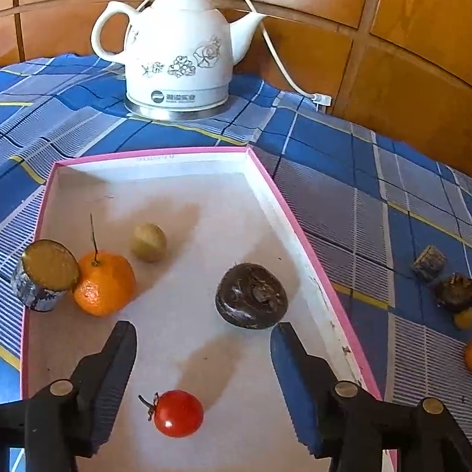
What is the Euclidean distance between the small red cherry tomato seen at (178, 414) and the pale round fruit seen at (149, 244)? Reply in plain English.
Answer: The small red cherry tomato seen at (178, 414) and the pale round fruit seen at (149, 244) sit about 4.6 inches from each other.
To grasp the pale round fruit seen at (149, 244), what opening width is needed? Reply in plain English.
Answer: The real width of the pale round fruit seen at (149, 244) is roughly 1.0 inches.
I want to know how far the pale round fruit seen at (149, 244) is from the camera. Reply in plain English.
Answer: Along the camera's viewing axis, the pale round fruit seen at (149, 244) is 8.4 inches out.
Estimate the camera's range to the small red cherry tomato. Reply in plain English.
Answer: The camera is separated from the small red cherry tomato by 5.3 inches.
